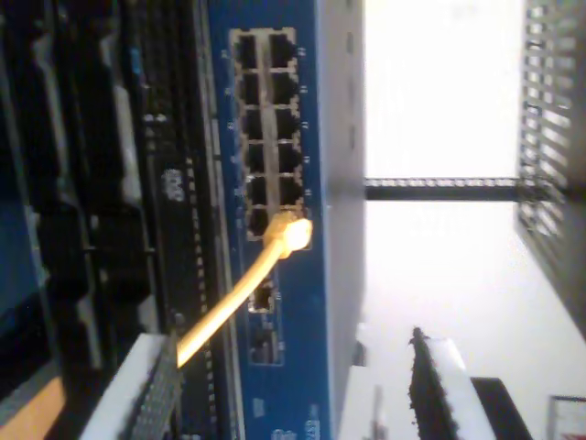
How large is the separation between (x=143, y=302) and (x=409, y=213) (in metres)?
2.272

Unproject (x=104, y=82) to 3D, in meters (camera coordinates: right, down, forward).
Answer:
(-0.076, -0.053, 0.220)

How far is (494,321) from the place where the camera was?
3.131 meters

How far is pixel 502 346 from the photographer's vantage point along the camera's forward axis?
3295mm

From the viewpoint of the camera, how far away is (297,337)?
254 mm

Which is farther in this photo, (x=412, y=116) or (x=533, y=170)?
(x=412, y=116)

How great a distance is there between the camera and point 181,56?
0.215 meters

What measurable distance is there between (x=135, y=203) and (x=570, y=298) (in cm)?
32.4

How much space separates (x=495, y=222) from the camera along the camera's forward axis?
262.4 centimetres

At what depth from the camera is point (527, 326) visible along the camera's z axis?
3177 millimetres

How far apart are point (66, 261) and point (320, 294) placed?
0.113m

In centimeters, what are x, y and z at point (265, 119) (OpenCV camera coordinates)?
(-1.4, -4.0, 22.7)

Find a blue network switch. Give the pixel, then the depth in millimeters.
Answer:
[302, 275], 244 millimeters

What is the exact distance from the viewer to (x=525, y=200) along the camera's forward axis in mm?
567

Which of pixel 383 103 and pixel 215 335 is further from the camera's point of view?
pixel 383 103

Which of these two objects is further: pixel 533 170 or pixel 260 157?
pixel 533 170

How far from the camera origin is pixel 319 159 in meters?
0.228

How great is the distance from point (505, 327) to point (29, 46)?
329.0 centimetres

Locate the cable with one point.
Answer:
(241, 299)
